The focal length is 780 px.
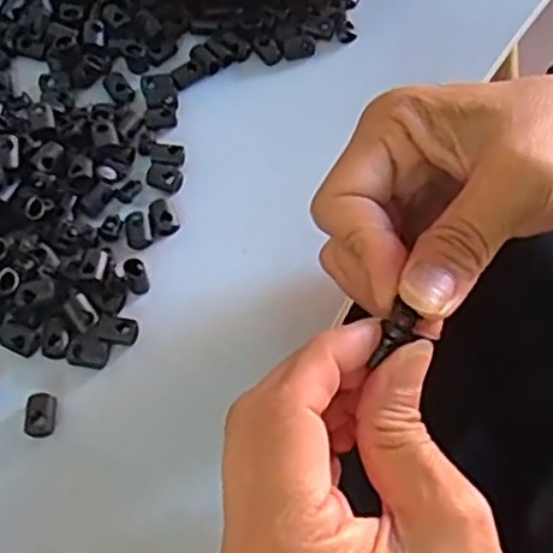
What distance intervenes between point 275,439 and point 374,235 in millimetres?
75

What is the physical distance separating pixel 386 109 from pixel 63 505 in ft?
0.599

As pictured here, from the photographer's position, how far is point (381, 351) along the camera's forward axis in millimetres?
246

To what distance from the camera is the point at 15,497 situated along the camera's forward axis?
291 millimetres

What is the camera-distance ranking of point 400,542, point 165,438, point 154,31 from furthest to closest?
point 154,31
point 165,438
point 400,542

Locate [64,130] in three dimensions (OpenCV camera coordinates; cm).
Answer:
(-9.5, -6.5, 34.4)

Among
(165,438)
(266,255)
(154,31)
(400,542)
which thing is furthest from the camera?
(154,31)

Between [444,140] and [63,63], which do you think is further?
[63,63]

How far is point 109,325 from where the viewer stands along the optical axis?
313mm

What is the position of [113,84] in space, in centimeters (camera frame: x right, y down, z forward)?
(-7.7, -9.1, 36.4)

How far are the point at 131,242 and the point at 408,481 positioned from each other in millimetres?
159

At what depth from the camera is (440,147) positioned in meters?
0.262

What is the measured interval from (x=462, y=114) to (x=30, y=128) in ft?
0.626

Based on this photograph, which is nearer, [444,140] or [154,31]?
[444,140]

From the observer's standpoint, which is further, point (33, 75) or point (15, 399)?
point (33, 75)

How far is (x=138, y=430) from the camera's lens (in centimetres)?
30.1

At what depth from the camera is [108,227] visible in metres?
0.331

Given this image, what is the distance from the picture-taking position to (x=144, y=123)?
355 mm

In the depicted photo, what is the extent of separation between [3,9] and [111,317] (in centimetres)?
17.7

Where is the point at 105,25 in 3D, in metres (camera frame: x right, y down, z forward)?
(-0.083, -0.121, 0.368)

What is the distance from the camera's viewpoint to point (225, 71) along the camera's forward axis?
368mm

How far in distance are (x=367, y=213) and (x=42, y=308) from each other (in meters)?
0.138

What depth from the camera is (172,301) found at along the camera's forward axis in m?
0.321
